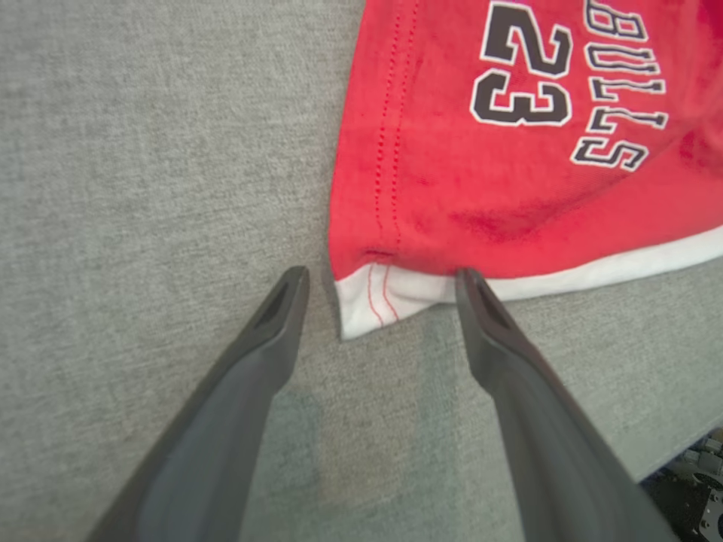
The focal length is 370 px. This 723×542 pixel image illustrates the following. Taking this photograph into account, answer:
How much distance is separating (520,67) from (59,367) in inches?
5.89

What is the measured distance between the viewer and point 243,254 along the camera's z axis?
4.05 inches

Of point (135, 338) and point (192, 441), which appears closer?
point (192, 441)

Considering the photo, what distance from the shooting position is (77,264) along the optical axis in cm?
9.2

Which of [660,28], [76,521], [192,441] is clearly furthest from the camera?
[660,28]

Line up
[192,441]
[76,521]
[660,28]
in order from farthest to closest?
[660,28] > [76,521] > [192,441]

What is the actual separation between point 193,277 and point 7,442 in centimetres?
5.5

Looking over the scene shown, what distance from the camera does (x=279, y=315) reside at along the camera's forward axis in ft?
0.285

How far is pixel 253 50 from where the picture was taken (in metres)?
0.115

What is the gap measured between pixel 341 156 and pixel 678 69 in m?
0.117

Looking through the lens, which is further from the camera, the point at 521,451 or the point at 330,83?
the point at 330,83

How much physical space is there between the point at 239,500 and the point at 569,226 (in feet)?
0.413

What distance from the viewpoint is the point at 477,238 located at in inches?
4.41

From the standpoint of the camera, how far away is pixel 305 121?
0.114 meters

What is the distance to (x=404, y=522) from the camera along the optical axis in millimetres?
108

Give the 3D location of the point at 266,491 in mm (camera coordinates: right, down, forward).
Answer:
(-25, 58, 98)

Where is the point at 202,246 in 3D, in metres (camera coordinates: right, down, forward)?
(-0.043, -0.007, 0.100)

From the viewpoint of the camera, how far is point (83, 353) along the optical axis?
9.0cm

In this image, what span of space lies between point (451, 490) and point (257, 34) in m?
0.156

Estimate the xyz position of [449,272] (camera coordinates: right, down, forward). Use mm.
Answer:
(27, 0, 111)

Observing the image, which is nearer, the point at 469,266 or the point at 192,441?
the point at 192,441

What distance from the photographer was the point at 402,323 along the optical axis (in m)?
0.113

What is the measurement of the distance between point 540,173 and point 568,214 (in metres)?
0.028
